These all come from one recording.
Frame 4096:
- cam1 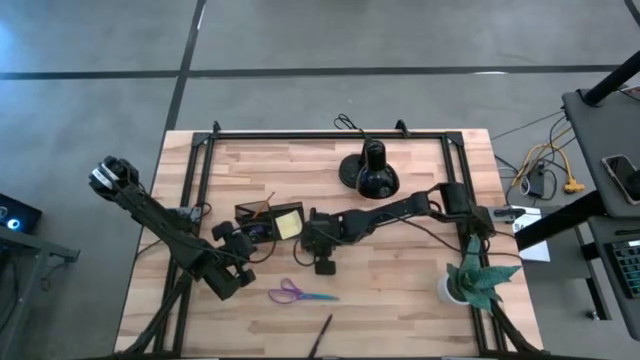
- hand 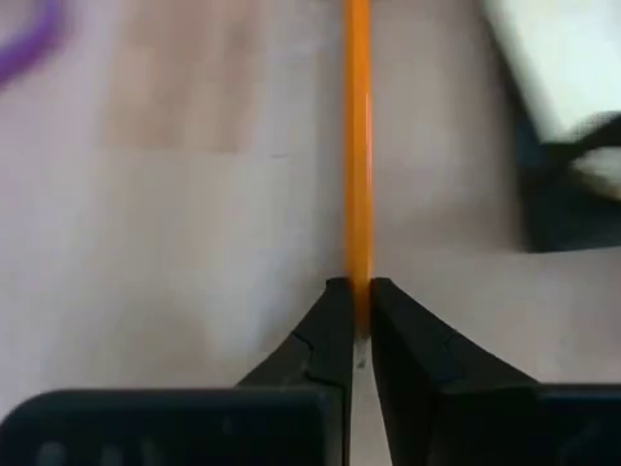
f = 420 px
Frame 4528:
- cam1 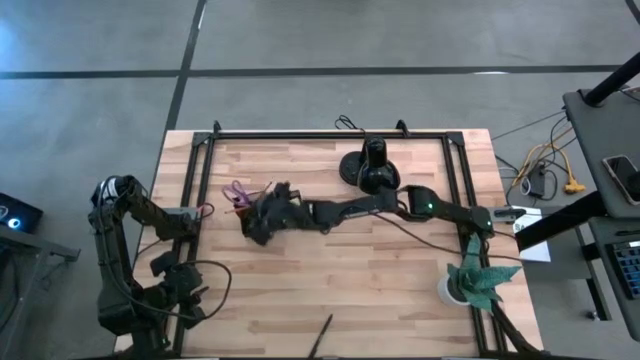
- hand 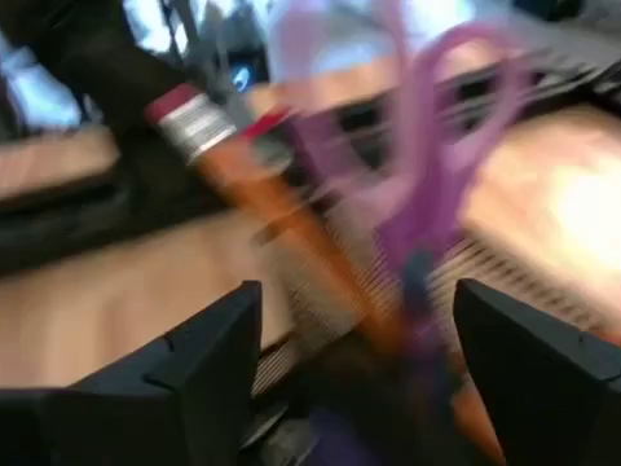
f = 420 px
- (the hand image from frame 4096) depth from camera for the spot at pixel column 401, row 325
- The spot at pixel column 401, row 325 sits about 7.7 centimeters away.
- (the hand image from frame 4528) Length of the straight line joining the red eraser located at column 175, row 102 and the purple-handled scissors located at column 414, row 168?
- They're about 17.1 centimeters apart.
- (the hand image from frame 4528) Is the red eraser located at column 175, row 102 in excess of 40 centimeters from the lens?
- No.
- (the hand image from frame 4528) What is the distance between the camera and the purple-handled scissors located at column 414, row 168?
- Around 11.4 centimeters.
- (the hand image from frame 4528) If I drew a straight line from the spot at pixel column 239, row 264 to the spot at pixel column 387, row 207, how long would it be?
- It comes to 15.9 centimeters.
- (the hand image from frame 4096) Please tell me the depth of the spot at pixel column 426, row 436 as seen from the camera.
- Depth: 6.3 centimeters.
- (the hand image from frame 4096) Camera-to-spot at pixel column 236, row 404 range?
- The depth is 3.5 centimeters.
